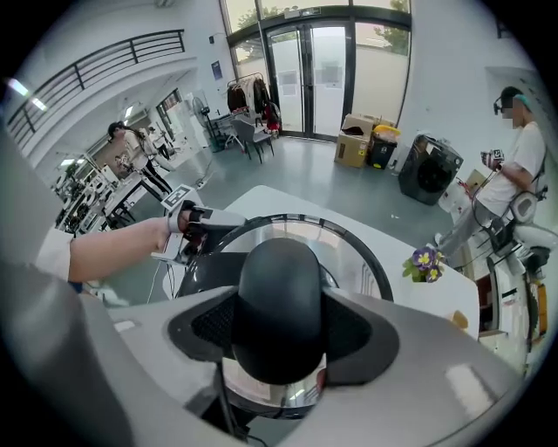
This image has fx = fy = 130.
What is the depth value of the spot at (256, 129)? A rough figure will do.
about 2.35 metres
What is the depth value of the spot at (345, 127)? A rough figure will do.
about 1.83 metres
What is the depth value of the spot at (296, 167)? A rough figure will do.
about 2.12 metres
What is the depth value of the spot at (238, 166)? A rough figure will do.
about 2.41 metres
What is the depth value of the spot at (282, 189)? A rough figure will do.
about 1.83 metres
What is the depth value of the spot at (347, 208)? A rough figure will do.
about 1.51 metres
